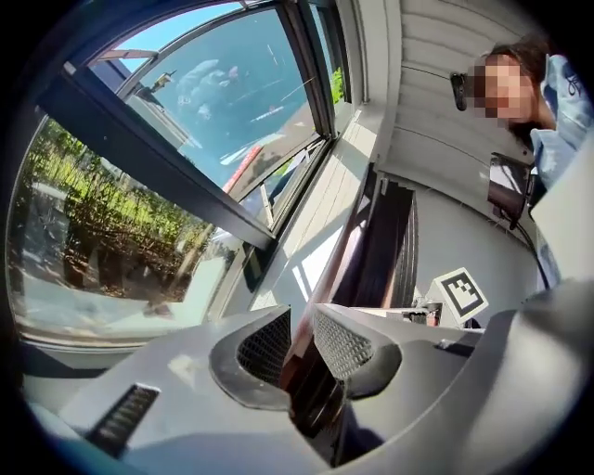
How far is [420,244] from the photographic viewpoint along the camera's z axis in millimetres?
1437

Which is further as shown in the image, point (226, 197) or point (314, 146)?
point (314, 146)

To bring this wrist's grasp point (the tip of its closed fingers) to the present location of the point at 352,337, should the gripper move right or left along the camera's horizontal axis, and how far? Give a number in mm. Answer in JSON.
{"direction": "right", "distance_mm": 20}

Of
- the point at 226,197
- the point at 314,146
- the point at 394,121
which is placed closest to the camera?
the point at 226,197

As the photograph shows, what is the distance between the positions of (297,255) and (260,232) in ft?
0.684

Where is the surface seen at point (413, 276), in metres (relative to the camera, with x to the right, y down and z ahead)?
(0.623, 0.218, 0.627)

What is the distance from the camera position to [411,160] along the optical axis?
1.510m

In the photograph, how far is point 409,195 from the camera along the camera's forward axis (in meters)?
0.777

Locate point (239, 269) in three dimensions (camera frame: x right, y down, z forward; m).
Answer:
(-0.314, 0.171, 0.698)

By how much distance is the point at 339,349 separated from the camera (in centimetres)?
7.3

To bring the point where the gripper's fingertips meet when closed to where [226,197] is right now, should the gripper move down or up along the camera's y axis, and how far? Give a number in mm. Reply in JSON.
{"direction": "up", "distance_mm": 179}

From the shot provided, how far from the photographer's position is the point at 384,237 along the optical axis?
2.440 feet

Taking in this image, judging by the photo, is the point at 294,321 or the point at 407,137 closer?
the point at 294,321

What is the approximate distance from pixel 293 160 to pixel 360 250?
71.6cm

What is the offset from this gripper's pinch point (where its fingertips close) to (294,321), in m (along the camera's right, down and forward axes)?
(-0.029, 0.322, 0.457)

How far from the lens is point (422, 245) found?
1428 millimetres

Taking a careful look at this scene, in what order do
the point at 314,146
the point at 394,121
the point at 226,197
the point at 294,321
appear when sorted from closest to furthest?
the point at 226,197 < the point at 294,321 < the point at 314,146 < the point at 394,121

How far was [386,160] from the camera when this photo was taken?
5.802ft

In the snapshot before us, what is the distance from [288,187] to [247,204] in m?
0.268

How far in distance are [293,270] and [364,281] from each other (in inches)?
15.26

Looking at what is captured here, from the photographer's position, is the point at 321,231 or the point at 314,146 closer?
the point at 321,231

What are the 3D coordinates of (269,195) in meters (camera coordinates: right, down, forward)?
(-0.197, -0.278, 0.892)

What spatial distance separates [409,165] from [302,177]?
1.955 meters

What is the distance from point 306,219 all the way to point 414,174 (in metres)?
2.098

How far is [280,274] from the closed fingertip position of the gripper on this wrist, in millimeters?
574

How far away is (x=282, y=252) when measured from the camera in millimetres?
695

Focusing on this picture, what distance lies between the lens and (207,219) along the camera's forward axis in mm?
370
